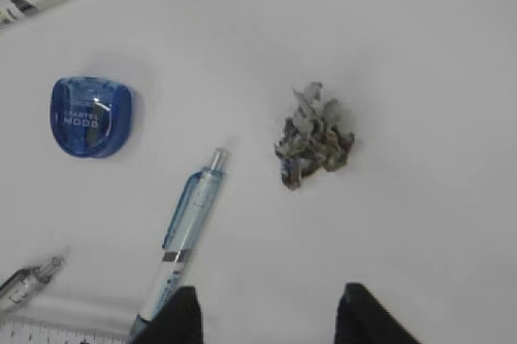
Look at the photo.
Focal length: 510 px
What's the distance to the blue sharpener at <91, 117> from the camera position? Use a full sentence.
The blue sharpener at <91, 117> is at a depth of 0.25 metres.
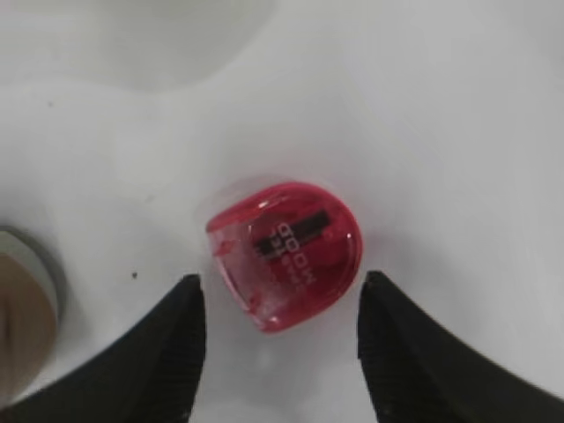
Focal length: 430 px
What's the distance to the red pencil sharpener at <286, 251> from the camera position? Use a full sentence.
The red pencil sharpener at <286, 251> is at a depth of 0.12 metres.
